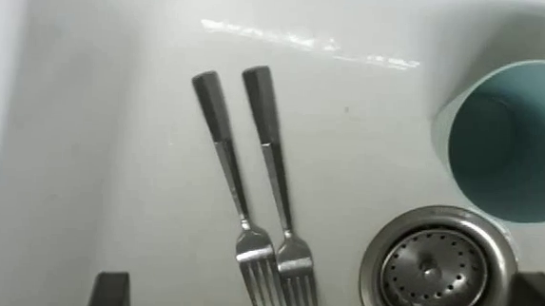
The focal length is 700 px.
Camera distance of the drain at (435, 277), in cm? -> Estimated at 54.2 cm.
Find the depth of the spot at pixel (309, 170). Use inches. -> About 21.0 in from the camera.
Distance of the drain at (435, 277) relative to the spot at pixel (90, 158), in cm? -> approx 27.3 cm
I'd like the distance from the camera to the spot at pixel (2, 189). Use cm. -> Depth: 35.8 cm.
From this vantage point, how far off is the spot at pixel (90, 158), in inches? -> I'd estimate 18.7 in.
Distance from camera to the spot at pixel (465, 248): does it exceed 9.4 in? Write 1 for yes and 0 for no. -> 1
